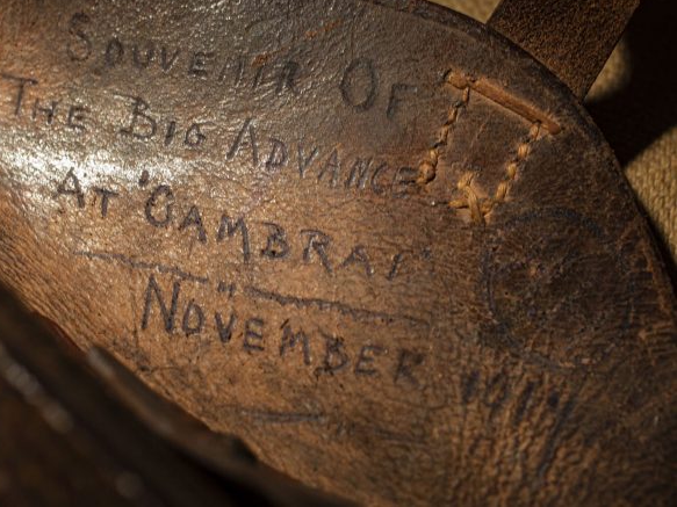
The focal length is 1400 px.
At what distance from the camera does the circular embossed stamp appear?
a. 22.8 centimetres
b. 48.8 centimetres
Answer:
a
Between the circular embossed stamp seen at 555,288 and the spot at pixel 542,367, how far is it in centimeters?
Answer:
1.3 centimetres
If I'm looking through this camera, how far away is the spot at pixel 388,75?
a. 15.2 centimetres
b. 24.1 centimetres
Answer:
b
